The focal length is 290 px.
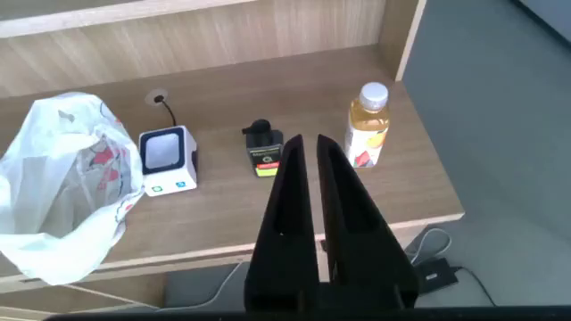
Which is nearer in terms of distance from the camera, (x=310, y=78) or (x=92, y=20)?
(x=92, y=20)

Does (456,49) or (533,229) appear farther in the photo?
(456,49)

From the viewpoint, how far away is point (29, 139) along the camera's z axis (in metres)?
0.544

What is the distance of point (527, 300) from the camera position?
1.088 meters

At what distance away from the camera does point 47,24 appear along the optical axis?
1.436ft

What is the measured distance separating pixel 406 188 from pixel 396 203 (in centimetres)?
3.9

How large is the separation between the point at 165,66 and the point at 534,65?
2.174 m

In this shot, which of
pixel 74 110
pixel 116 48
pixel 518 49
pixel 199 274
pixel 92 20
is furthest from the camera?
pixel 518 49

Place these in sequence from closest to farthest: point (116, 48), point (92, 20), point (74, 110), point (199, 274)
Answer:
point (92, 20) → point (74, 110) → point (116, 48) → point (199, 274)

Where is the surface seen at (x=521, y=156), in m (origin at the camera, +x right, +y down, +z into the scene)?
(1.199, -0.017, 1.454)

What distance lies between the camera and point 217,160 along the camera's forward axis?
60.4cm

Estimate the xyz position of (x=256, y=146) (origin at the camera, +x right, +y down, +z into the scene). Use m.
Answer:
(-0.046, -0.022, 0.479)

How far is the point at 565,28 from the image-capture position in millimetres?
1663

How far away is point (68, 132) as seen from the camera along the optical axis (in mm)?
586

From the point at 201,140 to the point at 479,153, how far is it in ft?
4.778

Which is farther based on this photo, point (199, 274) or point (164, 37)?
point (199, 274)

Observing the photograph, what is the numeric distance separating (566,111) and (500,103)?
1.052ft

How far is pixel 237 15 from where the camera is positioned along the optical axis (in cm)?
64.6

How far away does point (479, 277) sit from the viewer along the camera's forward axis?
3.792 ft

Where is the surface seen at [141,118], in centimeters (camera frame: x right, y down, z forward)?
(-33.8, -9.9, 68.4)

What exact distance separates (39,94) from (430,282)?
1.417 m

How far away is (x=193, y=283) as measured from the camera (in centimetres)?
112.9

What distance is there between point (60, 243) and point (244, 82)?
50.1cm
